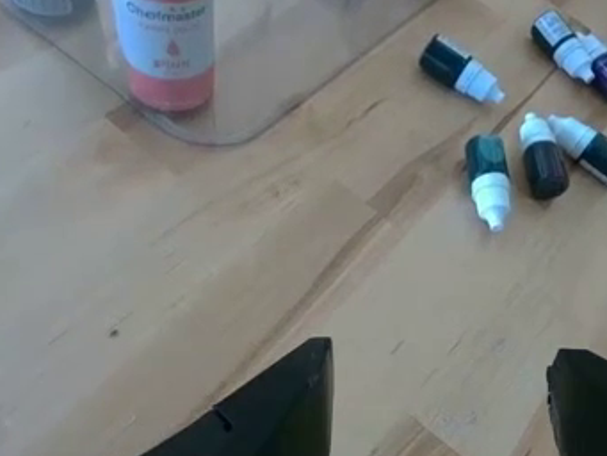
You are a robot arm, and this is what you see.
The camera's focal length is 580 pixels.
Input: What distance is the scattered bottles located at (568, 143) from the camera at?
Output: 0.282m
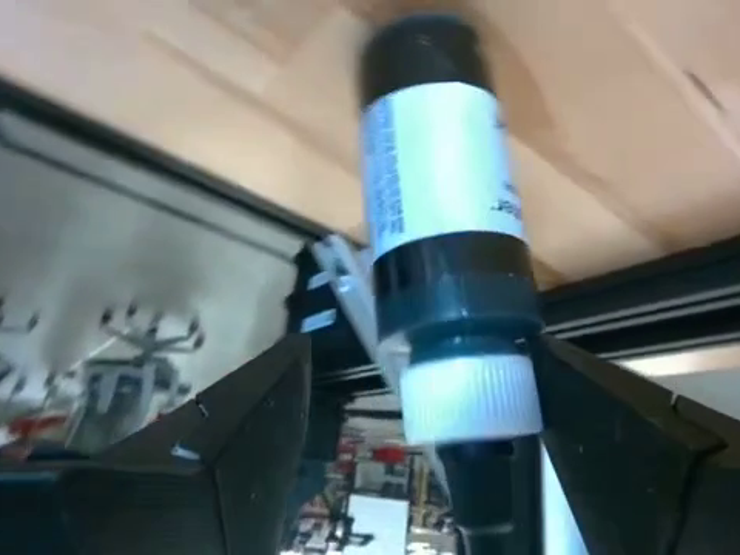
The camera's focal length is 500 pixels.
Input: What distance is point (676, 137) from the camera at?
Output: 0.150m
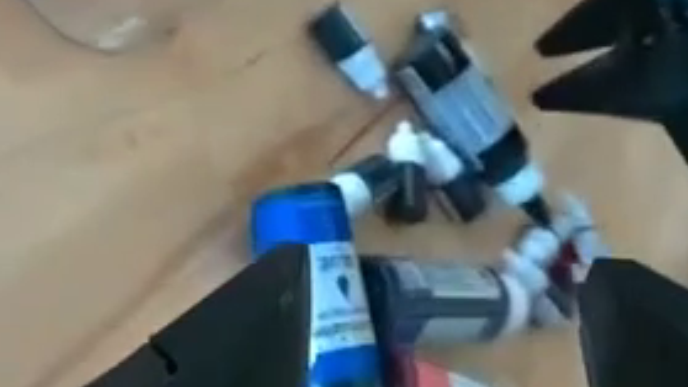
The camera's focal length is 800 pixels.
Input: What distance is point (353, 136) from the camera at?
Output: 0.295m
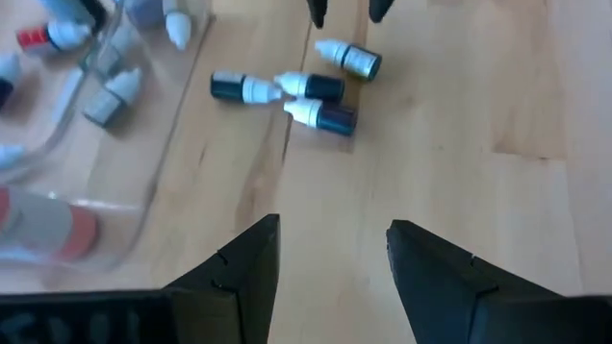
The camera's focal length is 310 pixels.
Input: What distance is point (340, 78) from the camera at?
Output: 0.224m
